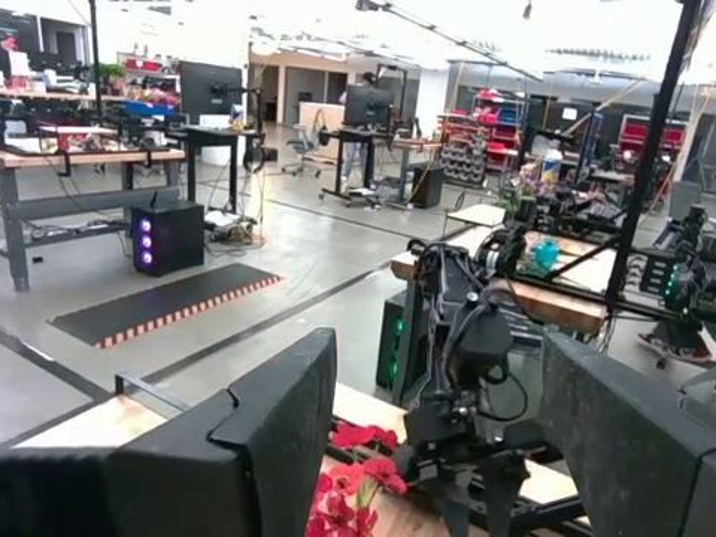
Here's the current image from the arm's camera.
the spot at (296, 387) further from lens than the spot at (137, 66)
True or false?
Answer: False.
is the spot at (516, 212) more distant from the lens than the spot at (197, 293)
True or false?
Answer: False.
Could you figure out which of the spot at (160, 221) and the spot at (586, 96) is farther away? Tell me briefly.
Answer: Probably the spot at (586, 96).
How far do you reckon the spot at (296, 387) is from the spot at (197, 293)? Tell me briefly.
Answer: Somewhere around 3.45 metres.
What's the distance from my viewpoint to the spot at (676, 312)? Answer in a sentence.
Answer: The depth is 1.49 metres.
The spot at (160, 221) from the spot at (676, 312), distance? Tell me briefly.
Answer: Just about 3.18 metres.
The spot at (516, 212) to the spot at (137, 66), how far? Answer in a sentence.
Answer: I'd say 4.71 metres.
